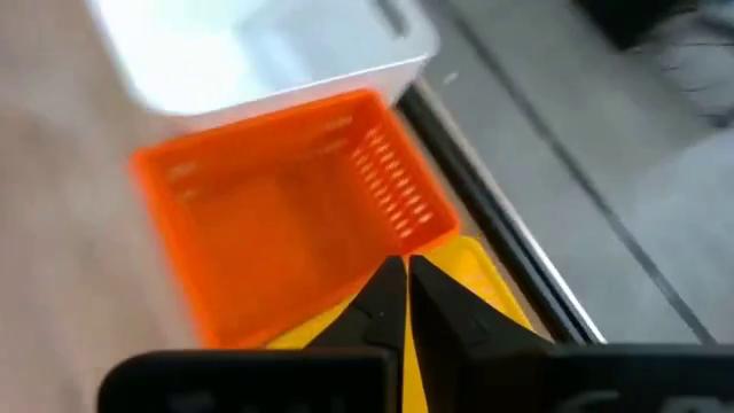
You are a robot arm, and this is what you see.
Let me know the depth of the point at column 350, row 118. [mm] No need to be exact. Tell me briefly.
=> 268 mm from the camera.
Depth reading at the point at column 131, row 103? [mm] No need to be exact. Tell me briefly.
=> Somewhere near 255 mm.
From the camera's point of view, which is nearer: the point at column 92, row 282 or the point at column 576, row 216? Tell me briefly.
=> It's the point at column 92, row 282.
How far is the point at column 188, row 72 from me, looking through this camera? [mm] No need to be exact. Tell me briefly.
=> Close to 279 mm.
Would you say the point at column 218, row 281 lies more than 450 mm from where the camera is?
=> No
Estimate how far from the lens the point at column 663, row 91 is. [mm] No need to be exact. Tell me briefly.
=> The depth is 2039 mm.
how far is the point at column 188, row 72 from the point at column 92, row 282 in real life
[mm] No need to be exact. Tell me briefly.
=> Approximately 163 mm.
